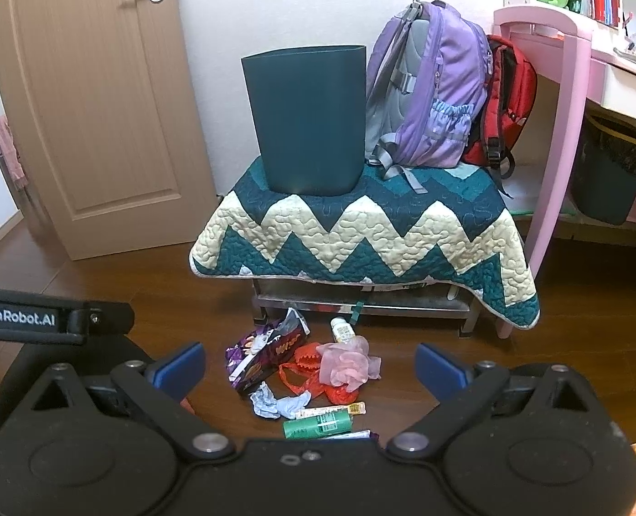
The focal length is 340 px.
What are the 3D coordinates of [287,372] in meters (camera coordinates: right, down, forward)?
(-0.071, 0.268, 0.759)

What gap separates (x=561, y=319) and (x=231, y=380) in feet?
2.979

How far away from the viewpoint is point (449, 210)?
0.590m

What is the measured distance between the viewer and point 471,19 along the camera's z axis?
71.4cm

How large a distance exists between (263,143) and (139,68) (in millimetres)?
603

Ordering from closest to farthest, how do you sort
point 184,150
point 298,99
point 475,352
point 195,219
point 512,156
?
point 298,99
point 512,156
point 475,352
point 184,150
point 195,219

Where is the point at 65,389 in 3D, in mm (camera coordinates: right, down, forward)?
(-64, 33, 64)

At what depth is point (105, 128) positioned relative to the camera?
2.992 ft

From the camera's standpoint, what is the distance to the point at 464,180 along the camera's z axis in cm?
68.0

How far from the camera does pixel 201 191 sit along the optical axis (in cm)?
111.2

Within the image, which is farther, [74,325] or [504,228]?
[504,228]

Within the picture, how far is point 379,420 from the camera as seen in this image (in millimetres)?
659

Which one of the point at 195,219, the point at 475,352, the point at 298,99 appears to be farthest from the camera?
the point at 195,219

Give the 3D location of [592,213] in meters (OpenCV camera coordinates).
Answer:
(0.810, -0.136, 0.750)

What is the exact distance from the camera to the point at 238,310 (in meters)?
0.941

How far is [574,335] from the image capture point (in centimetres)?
73.4

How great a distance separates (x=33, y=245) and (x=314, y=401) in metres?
1.722

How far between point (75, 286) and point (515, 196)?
1.514 meters

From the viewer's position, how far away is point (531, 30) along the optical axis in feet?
1.734

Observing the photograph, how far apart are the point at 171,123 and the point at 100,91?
28.3 cm

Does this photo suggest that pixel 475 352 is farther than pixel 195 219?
No

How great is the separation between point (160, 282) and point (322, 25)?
0.958m
